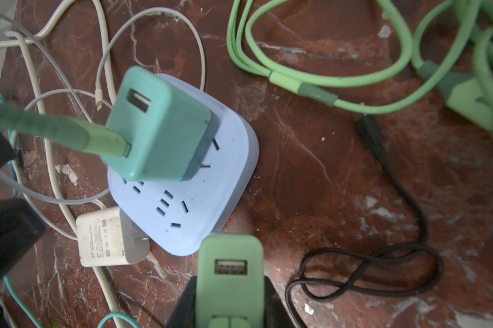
Prompt: Suppose a fan blew on the teal plug at pixel (160,131) from the side that faces the centre of the picture. Which way would it get pushed, left or right?
(a) right
(b) left
Response: (b) left

Prompt: Would the socket at pixel (196,214) need a longer hook than the green plug at pixel (231,253) to pull it in to the camera?
(a) no
(b) yes
Response: (b) yes

Prompt: Suppose the image is rotated 180 degrees. Which of the teal plug at pixel (160,131) or the green plug at pixel (231,253) would end up nearer the top edge?
(a) the green plug
(b) the teal plug
Response: (a) the green plug

Prompt: Counting pixel rows from the top of the image, which of the teal plug at pixel (160,131) or the socket at pixel (196,214) has the lower row index?
(a) the teal plug
(b) the socket
Response: (a) the teal plug

Prompt: With focus locked on the teal plug at pixel (160,131), does the socket at pixel (196,214) sit in front of the focus or behind the focus?
(a) behind the focus
(b) in front of the focus
Response: (a) behind the focus

